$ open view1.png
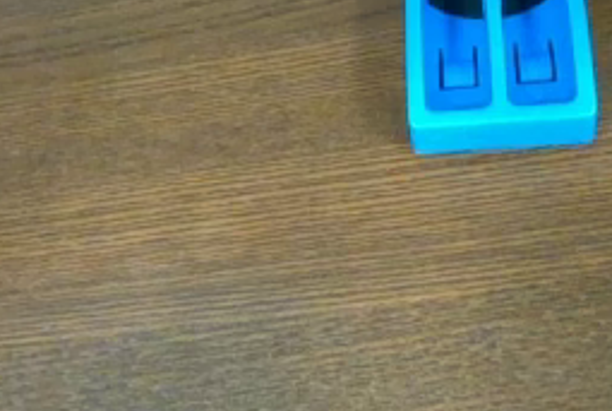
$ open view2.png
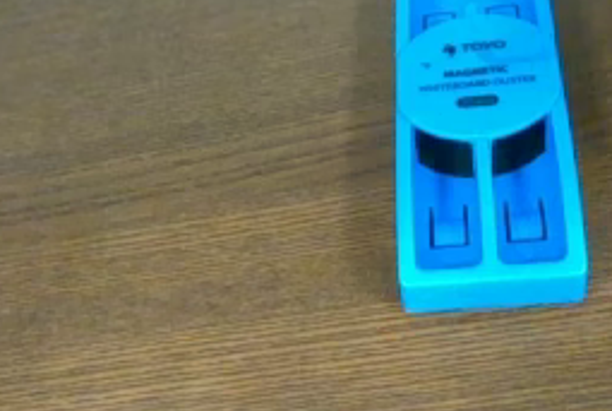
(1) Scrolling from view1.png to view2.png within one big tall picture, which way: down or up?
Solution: Up.
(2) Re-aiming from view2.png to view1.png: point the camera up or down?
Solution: Down.
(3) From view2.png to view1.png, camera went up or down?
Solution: Down.
